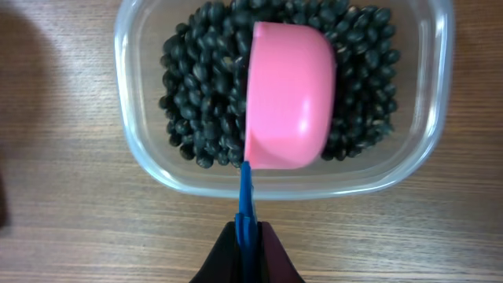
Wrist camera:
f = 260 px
Looking at this frame, should the TCP go left to align with the pink scoop?

no

Lining up with the bowl at column 369, row 173 — what's the left/right and up/down move for the gripper?

right: 6.3 cm, then up: 0.1 cm

what's the forward distance to the pink scoop from the fingertips along the gripper's pointing direction

4.1 cm

How far to go forward till I'm level with the bowl at column 369, row 173?

4.2 cm

Where is the pink scoop vertically relative to where my hand is pointing, in the wrist camera image?

up: 5.6 cm

